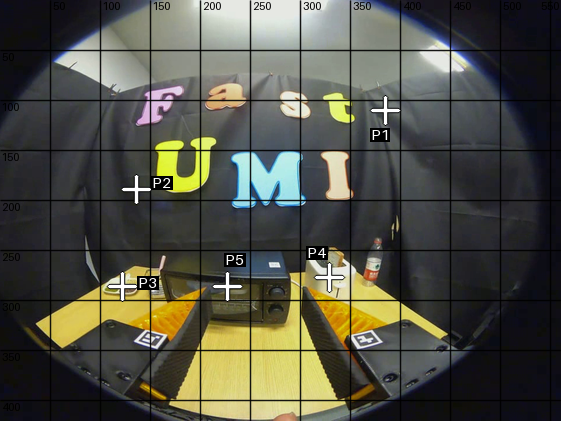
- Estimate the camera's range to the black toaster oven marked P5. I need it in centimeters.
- Roughly 38.2 cm
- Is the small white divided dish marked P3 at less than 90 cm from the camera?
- Yes
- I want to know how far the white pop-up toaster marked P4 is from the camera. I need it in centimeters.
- Roughly 48.9 cm
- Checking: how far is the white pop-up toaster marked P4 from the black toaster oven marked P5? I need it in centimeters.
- Roughly 27.7 cm
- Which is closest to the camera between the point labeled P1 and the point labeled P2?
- The point labeled P2
